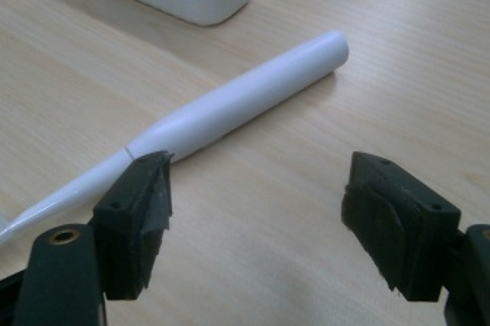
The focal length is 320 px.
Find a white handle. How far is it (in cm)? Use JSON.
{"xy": [206, 118], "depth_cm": 16.7}
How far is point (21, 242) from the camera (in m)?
0.143
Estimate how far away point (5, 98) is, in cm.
19.4
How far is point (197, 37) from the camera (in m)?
0.233
